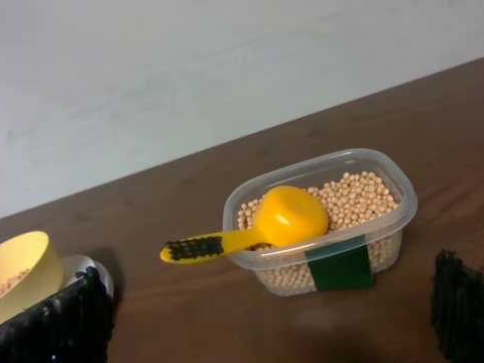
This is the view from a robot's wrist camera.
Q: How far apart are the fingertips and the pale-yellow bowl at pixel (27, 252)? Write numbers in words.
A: thirty-nine centimetres
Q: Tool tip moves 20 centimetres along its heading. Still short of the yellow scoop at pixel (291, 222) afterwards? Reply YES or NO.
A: NO
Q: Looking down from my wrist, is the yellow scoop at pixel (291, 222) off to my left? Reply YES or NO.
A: NO
